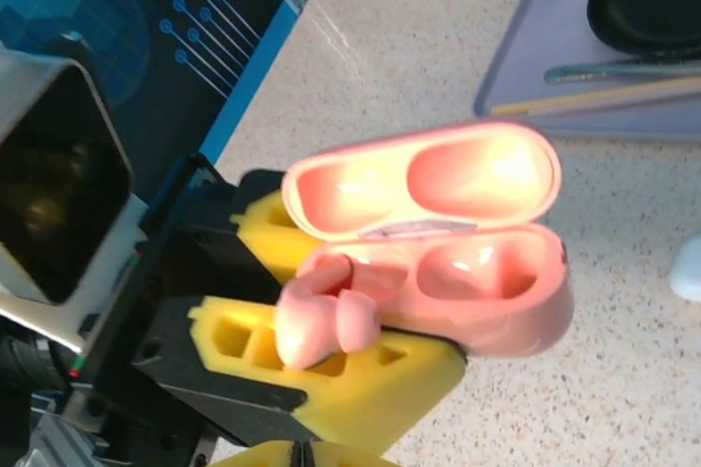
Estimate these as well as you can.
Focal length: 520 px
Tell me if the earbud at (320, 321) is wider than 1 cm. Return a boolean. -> True
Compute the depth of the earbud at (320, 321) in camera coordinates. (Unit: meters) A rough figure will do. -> About 0.11 m.
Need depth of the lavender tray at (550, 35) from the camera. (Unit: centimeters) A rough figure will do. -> About 47 cm.
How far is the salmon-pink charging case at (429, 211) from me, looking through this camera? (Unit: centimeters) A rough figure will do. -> About 11 cm.
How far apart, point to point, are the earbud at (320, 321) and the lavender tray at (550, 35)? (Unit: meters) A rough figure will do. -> About 0.48 m.
